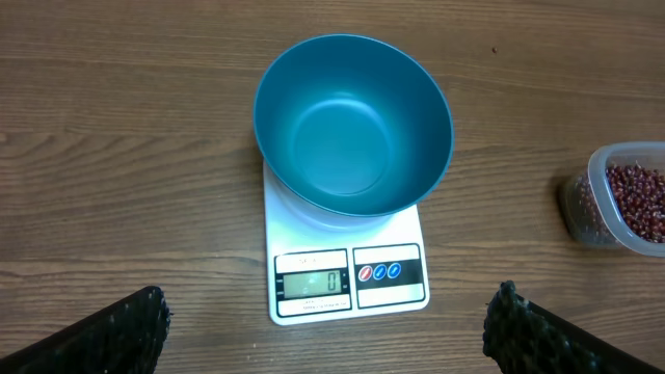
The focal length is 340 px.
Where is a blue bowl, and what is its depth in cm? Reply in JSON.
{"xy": [354, 119], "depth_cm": 34.0}
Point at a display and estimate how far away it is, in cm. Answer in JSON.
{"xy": [315, 284], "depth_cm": 30.5}
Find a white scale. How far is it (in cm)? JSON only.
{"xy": [347, 266], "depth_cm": 31.4}
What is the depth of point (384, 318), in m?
0.324
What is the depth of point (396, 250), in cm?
32.6
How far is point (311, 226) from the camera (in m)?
0.316
